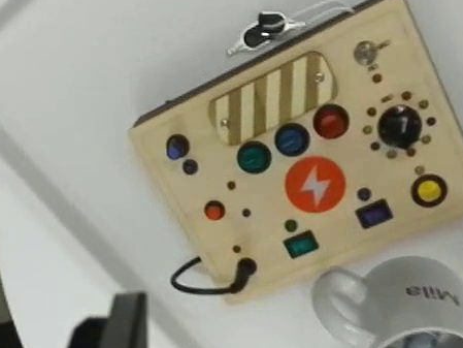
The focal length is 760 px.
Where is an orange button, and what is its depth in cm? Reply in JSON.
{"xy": [313, 180], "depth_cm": 49.8}
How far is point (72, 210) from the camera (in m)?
0.569
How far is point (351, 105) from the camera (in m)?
0.476
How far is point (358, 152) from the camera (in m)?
0.488
